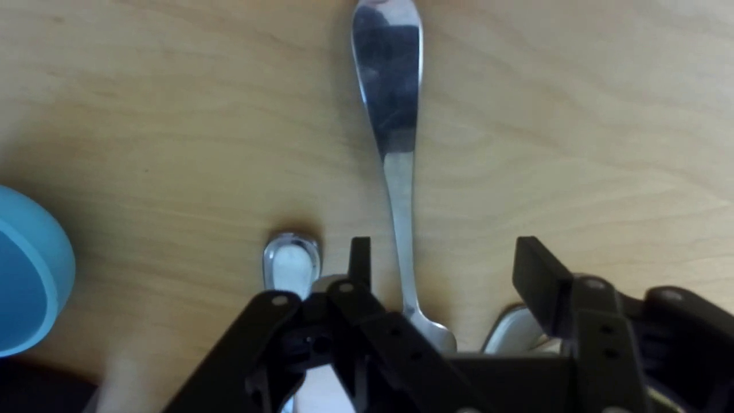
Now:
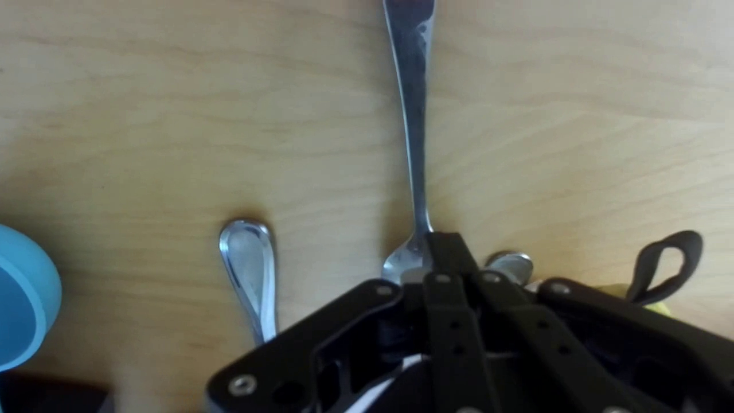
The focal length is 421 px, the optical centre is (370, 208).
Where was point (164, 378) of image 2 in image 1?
[161, 377]
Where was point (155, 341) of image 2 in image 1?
[162, 338]
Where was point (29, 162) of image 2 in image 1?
[67, 128]
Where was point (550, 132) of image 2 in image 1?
[636, 199]
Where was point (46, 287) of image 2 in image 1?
[64, 273]
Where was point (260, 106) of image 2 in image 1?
[346, 117]
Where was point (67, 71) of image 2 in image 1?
[138, 37]
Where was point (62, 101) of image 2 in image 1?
[124, 69]
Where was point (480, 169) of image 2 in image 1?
[556, 223]
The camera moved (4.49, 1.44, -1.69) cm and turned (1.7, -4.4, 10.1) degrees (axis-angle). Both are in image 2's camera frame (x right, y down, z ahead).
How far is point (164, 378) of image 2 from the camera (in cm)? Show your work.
Same point in image 1: (161, 377)
Lens distortion: small
Without the rotation = (161, 377) rotated by (-1.7, 4.4, -10.1) degrees = (230, 417)
Shift in x = 230 - 164 = 66 px
Pixels from centre = 230 - 370 = -140 px
Depth = (focal length × move right - pixels from centre × move ahead) / shift = (421 × 4.49 - (-140) × (-1.69)) / 66 = (1890.29 - 236.6) / 66 = 1653.69 / 66 = 25.1 cm
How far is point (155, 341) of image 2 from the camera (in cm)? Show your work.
Same point in image 1: (162, 338)
Lens distortion: small
Without the rotation = (162, 338) rotated by (-1.7, 4.4, -10.1) degrees = (225, 378)
Shift in x = 225 - 155 = 70 px
Pixels from centre = 225 - 370 = -145 px
Depth = (focal length × move right - pixels from centre × move ahead) / shift = (421 × 4.49 - (-145) × (-1.69)) / 70 = (1890.29 - 245.05) / 70 = 1645.24 / 70 = 23.5 cm
